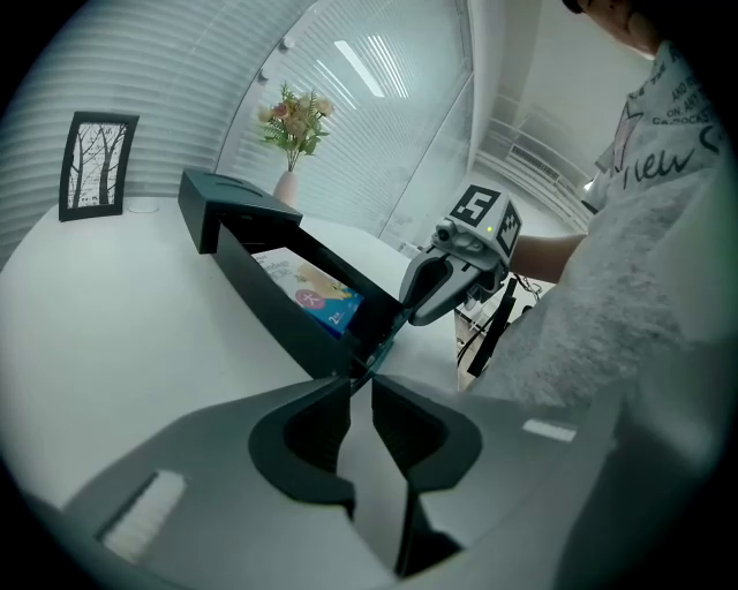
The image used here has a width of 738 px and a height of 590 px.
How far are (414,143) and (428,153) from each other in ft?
0.948

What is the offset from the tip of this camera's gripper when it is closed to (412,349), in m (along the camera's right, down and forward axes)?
(0.058, 0.029, 0.120)

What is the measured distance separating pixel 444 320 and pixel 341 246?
34.6 centimetres

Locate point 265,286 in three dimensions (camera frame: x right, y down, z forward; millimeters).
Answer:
(-79, -4, 128)

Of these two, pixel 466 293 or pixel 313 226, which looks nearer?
pixel 466 293

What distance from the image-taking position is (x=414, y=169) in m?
1.059

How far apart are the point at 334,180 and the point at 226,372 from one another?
729 millimetres

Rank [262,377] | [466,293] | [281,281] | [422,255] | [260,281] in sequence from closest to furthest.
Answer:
1. [262,377]
2. [260,281]
3. [281,281]
4. [466,293]
5. [422,255]

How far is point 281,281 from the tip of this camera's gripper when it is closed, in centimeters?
12.1

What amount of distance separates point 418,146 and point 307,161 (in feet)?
2.800

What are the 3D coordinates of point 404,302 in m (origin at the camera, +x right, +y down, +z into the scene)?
(0.051, 0.015, 0.221)

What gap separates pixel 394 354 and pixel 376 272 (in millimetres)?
269

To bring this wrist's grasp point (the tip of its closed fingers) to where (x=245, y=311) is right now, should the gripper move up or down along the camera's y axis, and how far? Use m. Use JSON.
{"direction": "up", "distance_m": 0.034}

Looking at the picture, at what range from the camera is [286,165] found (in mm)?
442

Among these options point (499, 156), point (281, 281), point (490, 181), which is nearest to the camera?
point (281, 281)

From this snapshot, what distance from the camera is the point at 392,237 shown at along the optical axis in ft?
5.022

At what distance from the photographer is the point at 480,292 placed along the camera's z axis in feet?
0.753

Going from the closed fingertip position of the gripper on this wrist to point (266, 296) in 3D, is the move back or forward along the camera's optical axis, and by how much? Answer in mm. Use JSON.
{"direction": "forward", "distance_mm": 20}

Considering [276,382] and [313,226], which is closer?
[276,382]

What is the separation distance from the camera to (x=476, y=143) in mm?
2047

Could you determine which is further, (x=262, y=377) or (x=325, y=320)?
(x=325, y=320)

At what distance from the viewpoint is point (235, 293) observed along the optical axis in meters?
0.153

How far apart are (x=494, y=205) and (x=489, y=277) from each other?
8.6 cm

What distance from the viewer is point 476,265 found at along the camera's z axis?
0.179 meters

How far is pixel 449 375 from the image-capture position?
0.218m

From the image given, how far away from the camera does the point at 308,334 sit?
116mm

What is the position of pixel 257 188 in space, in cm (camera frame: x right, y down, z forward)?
(-22.4, -21.6, 30.0)
